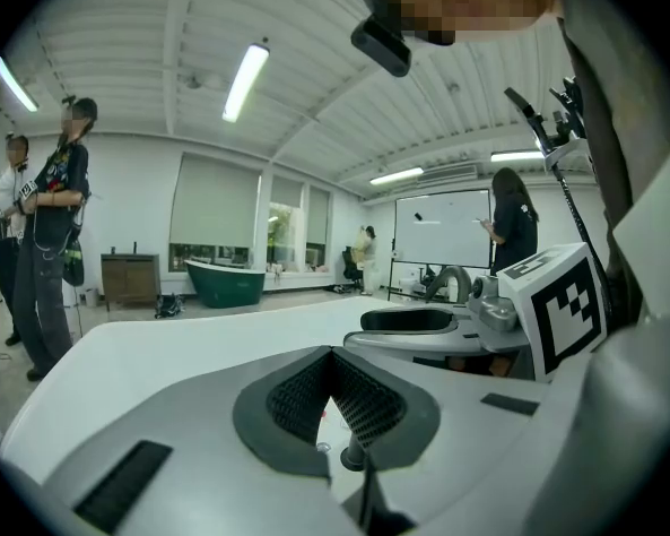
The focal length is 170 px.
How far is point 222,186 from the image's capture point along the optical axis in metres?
2.61

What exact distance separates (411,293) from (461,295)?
3.75 m

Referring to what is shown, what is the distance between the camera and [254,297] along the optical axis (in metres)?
2.58

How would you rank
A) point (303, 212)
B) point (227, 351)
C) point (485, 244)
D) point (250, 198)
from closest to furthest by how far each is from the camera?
point (227, 351), point (485, 244), point (250, 198), point (303, 212)

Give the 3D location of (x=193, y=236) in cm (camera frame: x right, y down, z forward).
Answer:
(-246.9, -52.6, 243.2)

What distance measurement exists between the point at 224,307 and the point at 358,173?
365.7 centimetres

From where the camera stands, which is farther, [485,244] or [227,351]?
[485,244]

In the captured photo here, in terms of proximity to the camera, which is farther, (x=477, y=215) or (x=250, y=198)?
(x=250, y=198)

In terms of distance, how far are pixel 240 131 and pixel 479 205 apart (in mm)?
3669

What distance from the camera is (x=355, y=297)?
1.21 meters

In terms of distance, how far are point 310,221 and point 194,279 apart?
108.81 inches

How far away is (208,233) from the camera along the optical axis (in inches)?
102.53

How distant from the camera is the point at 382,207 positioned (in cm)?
475.5

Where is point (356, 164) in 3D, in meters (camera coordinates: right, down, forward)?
(0.489, -2.285, 3.405)

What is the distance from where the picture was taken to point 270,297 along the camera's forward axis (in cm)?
311.0

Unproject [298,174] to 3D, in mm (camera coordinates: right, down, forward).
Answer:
(-824, -2149, 3568)

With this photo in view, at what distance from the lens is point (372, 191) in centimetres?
464.1

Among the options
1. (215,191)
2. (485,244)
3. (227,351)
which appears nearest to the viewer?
(227,351)

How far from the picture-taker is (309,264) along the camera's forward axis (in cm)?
418.2

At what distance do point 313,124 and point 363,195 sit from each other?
2892mm

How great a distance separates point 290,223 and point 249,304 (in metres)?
2.03

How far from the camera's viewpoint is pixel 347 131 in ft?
7.58
